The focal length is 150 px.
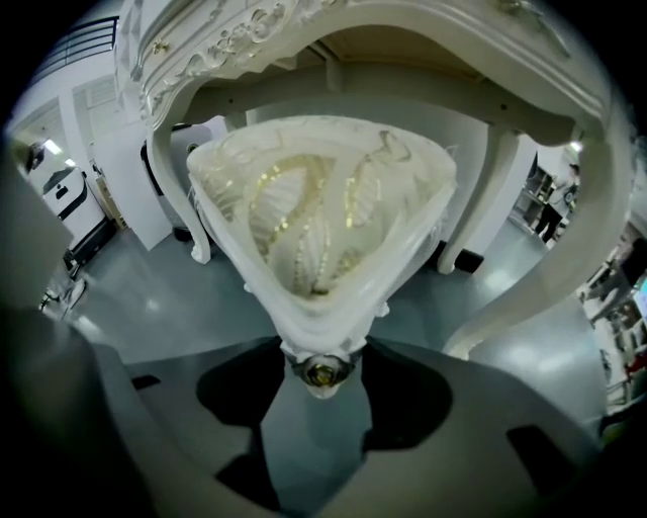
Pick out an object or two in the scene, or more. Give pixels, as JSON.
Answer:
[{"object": "gold rosette", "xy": [321, 369]}, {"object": "white ornate table", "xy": [566, 121]}, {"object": "stool", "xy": [325, 223]}]

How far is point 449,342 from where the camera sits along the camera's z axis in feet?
1.269

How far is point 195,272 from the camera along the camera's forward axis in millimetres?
561

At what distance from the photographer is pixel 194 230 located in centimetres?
47.6

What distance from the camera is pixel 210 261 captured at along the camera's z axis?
0.604 meters

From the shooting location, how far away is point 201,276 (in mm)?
549

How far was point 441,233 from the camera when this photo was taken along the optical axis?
20.15 inches

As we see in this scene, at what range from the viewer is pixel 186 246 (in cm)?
67.2

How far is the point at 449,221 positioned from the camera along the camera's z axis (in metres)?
0.463
